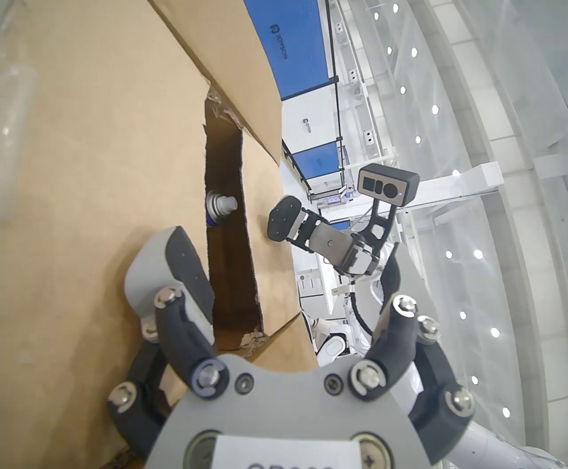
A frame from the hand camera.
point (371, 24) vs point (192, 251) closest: point (192, 251)
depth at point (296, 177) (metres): 4.90
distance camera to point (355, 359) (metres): 0.06
